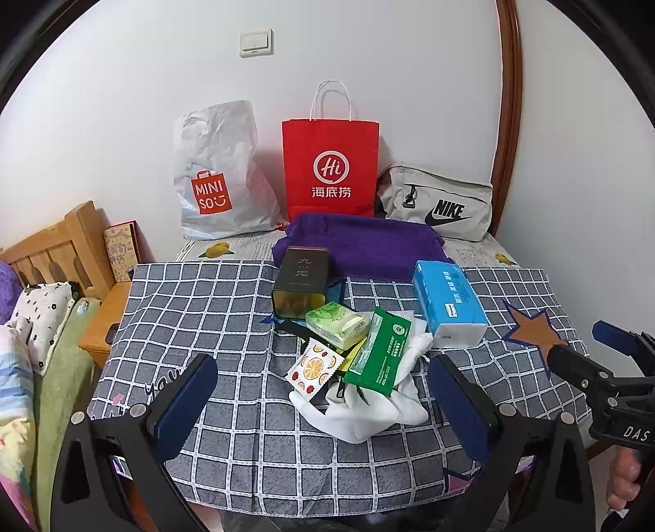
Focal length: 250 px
The green wipes pack @ (x=379, y=354) is how far from the white Miniso bag @ (x=217, y=172) in cm? Roughly is fine.

about 47cm

Can you tell how far the red paper bag @ (x=330, y=167) is from the camera in cm? Roughly is fine.

about 56cm

Which lies at the greater depth: the blue tissue pack @ (x=448, y=300) or the surface at (x=369, y=396)?

the blue tissue pack @ (x=448, y=300)

closest to cam between the white Miniso bag @ (x=217, y=172) and the grey Nike bag @ (x=438, y=202)?

the white Miniso bag

dist the light green tissue pack @ (x=336, y=325) to the dark tin @ (x=301, y=278) in cm? Roughly is fine.

about 10cm

Please report the distance between the lens and the light green tissue pack @ (x=336, y=325). Answer in cm. Roughly is fine.

about 31cm

Which is the more faraway one, the green wipes pack @ (x=379, y=354) or the dark tin @ (x=301, y=278)?

the dark tin

Determine whether the surface at (x=259, y=199) or the checked cloth @ (x=197, y=311) is closer to the camera.

the checked cloth @ (x=197, y=311)

